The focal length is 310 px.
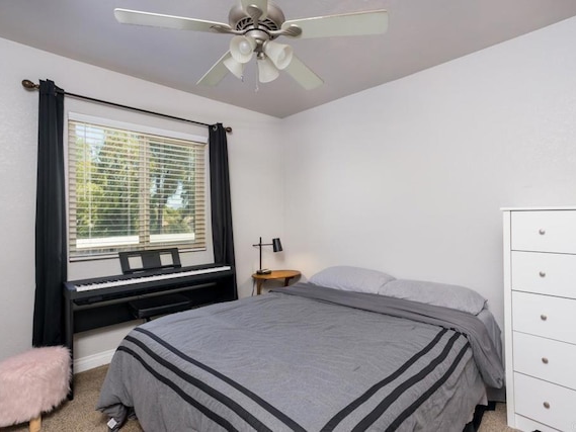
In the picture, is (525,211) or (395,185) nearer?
(525,211)

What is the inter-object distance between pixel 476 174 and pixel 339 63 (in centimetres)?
143

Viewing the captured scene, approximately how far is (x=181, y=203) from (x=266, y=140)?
54.2 inches

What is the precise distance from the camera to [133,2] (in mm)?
1854

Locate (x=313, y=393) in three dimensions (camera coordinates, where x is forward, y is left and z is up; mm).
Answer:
(1194, -97, -676)

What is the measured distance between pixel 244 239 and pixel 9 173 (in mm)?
2184

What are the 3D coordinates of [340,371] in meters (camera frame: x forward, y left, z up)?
(1.35, -0.23, -0.67)

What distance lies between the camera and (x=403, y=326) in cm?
193

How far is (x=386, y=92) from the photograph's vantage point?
3.03 metres

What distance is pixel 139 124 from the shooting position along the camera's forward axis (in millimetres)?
2962

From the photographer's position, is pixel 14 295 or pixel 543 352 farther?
pixel 14 295

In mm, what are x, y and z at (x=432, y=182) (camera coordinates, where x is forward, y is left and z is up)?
(2734, -1268, 294)

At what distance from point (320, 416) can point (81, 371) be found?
8.09 feet

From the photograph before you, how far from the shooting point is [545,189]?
7.06 feet

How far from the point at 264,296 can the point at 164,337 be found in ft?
3.32

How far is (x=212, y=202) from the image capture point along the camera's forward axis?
11.1 feet

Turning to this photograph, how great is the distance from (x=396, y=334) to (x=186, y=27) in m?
1.89

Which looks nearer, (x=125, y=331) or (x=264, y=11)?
(x=264, y=11)

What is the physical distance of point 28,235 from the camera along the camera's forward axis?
7.86ft

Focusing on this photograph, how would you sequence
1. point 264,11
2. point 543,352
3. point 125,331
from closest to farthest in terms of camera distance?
point 264,11 < point 543,352 < point 125,331

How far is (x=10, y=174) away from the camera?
2.33 metres

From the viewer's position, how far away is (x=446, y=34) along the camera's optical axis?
7.22ft

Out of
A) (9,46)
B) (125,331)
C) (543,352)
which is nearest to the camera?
(543,352)
